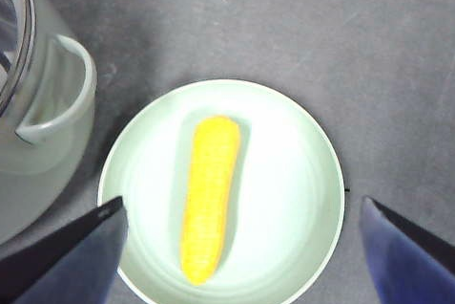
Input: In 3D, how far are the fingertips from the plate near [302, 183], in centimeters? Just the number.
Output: 25.1
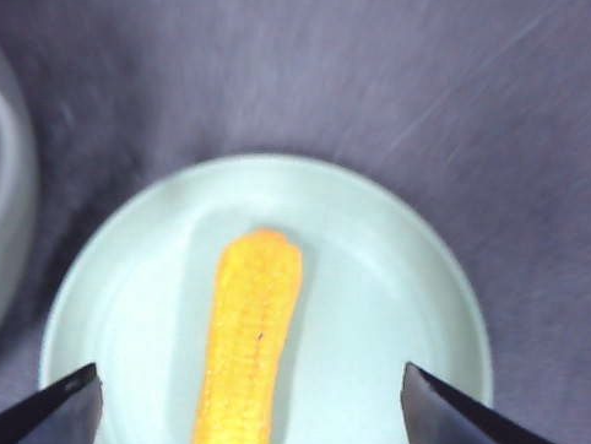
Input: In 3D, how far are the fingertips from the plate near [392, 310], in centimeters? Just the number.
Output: 15.9
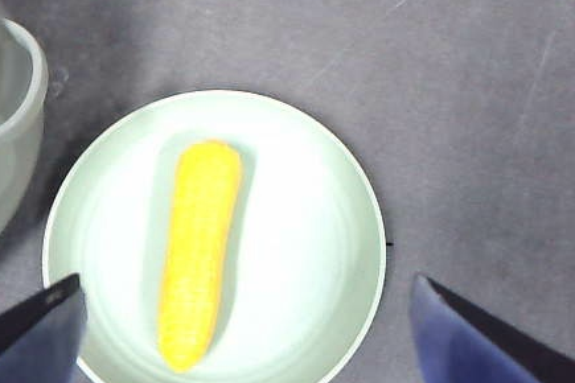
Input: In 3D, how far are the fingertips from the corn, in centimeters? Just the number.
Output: 20.7
